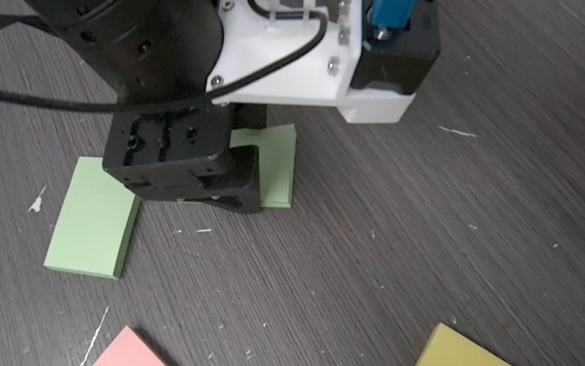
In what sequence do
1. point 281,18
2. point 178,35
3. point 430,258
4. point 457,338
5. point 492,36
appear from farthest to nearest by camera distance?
1. point 492,36
2. point 430,258
3. point 457,338
4. point 281,18
5. point 178,35

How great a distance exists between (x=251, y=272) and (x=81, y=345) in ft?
0.372

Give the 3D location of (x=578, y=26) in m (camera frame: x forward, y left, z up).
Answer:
(0.320, -0.190, 0.097)

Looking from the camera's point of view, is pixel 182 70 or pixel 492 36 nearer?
pixel 182 70

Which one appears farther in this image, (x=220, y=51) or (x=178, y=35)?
(x=220, y=51)

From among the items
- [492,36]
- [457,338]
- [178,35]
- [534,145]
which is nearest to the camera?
[178,35]

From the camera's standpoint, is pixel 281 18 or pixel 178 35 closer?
pixel 178 35

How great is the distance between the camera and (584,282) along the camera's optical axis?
24.7cm

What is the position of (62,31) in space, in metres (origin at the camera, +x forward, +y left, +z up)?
(0.149, 0.082, 0.050)

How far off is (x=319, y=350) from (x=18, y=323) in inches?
7.61

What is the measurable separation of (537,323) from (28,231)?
0.321 metres

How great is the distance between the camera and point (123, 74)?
0.170 metres

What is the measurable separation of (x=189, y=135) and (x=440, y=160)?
0.547 feet

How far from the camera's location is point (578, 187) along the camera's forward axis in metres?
0.271

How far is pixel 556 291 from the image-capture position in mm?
246

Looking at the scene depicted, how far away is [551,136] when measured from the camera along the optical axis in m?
0.286

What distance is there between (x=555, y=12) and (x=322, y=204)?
0.682 ft

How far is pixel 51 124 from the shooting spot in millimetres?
328

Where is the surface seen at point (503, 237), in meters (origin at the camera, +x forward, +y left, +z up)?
(0.261, -0.119, -0.030)

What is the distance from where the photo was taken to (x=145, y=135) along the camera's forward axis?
19.7cm

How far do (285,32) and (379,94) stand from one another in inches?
1.83

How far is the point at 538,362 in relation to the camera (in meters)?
0.232

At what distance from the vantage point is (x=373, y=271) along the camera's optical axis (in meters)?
0.259
